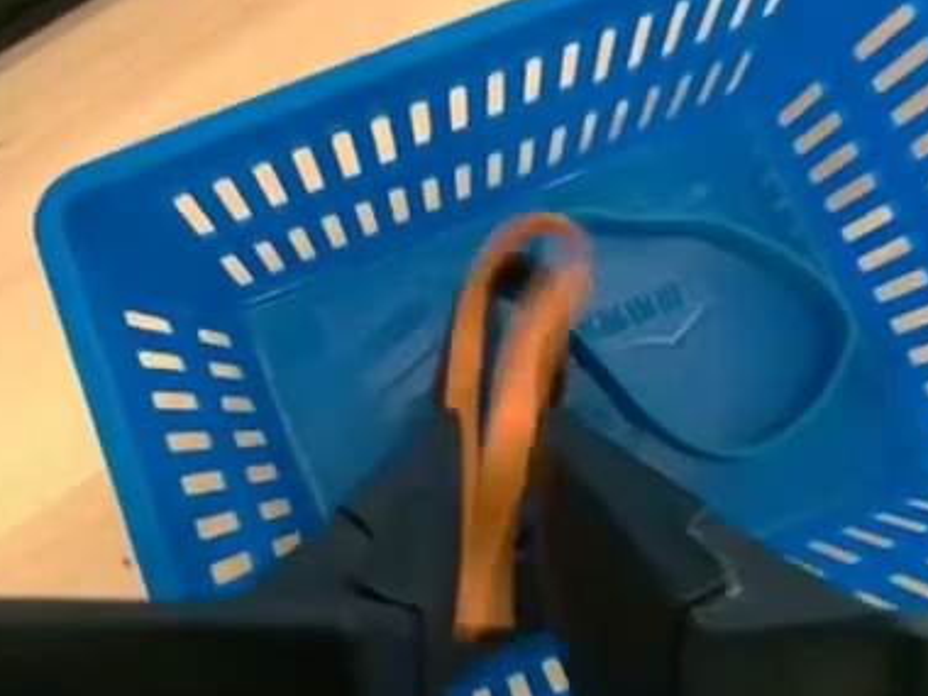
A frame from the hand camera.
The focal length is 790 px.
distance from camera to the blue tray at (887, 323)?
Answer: 16.0 cm.
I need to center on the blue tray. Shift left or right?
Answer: Right.
